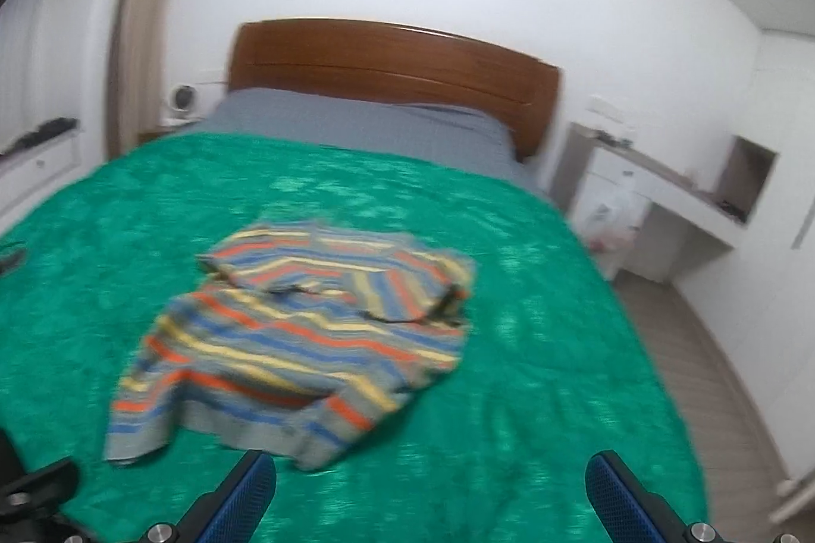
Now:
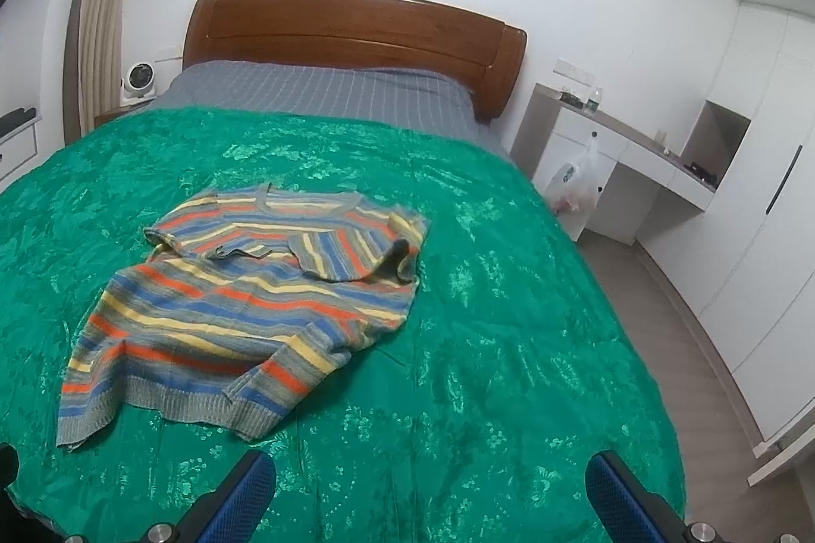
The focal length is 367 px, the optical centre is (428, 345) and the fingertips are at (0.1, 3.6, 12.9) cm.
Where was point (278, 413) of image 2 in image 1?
[340, 446]
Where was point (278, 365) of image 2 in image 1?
[343, 402]
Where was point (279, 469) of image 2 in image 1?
[338, 498]
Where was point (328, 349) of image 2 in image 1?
[392, 389]
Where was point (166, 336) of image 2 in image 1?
[228, 365]
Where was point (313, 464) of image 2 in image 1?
[370, 494]
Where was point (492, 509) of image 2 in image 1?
[535, 541]
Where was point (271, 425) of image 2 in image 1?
[332, 457]
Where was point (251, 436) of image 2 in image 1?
[311, 466]
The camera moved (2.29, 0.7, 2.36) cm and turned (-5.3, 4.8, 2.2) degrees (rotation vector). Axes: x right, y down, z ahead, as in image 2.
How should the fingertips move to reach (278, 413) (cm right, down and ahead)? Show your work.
Same point in image 1: (340, 446)
Lens distortion: too large to triangulate
Depth by eye ≈ 27.0 cm
Right of the camera ≈ -11.9 cm
Down from the camera ≈ 5.4 cm
Offset = (right, down, depth) - fingertips = (-11.9, 5.4, 27.0) - (0.1, 3.6, 12.9) = (-12.0, 1.8, 14.1) cm
Between the fingers? no
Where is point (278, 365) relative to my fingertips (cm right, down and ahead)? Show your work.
Same point in image 1: (343, 402)
Lens distortion: too large to triangulate
Depth by eye ≈ 27.1 cm
Right of the camera ≈ -11.8 cm
Down from the camera ≈ 1.6 cm
Offset = (right, down, depth) - fingertips = (-11.8, 1.6, 27.1) - (0.1, 3.6, 12.9) = (-11.9, -2.0, 14.2) cm
Between the fingers? no
